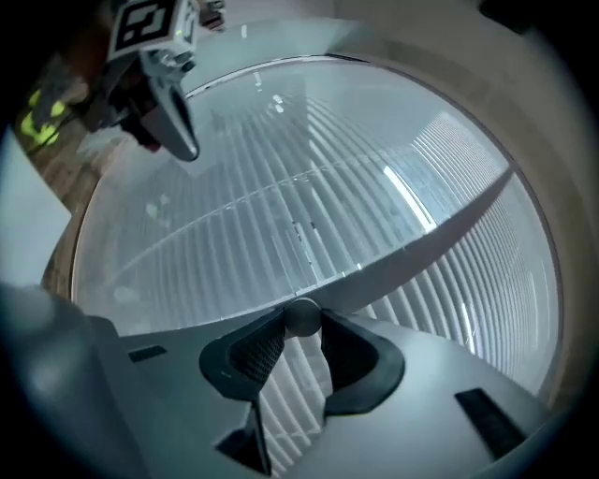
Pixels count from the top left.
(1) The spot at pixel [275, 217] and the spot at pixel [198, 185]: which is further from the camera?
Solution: The spot at pixel [198, 185]
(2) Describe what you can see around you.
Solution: My two dark gripper fingers are in front of a large, shiny surface with pale ridges showing through or reflected in it, and a small round grey knob sits at the fingertips. At the upper left is another robotic gripper with a black-and-white square marker on it. Something bright yellow-green is visible at the far left, near a brown surface.
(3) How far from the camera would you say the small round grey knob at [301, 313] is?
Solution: Around 0.105 metres
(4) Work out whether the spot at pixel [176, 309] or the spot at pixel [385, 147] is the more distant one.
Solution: The spot at pixel [385, 147]
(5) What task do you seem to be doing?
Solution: I seem to be gripping or reaching for a small round knob with my gripper.
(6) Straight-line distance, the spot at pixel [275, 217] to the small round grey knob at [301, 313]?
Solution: Around 0.108 metres
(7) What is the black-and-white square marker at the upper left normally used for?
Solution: Helping cameras track position
